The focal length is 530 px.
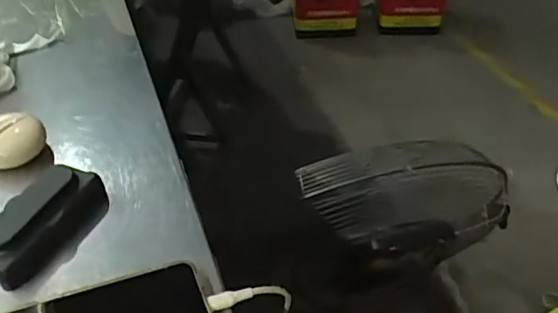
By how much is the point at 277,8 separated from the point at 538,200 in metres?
1.043

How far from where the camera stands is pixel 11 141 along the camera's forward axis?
426 mm

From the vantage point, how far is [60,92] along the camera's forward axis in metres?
0.511

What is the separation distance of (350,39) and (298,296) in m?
1.098

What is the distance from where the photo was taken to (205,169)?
1737mm

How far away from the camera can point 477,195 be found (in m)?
1.035

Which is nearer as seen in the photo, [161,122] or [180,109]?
[161,122]

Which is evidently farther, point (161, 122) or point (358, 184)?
point (358, 184)

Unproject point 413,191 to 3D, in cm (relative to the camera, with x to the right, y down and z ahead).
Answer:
(23.4, 6.1, 94.9)

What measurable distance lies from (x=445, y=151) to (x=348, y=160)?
141mm

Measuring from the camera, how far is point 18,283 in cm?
34.6

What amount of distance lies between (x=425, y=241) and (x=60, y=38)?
57.4 cm

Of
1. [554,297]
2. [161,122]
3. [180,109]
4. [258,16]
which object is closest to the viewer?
[161,122]

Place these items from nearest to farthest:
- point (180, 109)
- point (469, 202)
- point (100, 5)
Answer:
point (100, 5), point (469, 202), point (180, 109)

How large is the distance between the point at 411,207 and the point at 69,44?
672 mm

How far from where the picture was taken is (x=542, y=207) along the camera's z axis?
4.607ft

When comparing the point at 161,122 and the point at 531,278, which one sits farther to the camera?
the point at 531,278

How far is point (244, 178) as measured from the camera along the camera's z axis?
1826 mm

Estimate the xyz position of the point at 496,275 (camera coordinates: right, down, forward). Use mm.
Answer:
(541, 298, 1359)

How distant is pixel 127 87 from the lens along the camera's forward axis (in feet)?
1.699

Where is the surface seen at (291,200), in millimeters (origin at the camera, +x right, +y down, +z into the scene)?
(43, 162, 1954)

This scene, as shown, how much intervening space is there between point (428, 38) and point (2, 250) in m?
1.762

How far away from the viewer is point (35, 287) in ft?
1.151
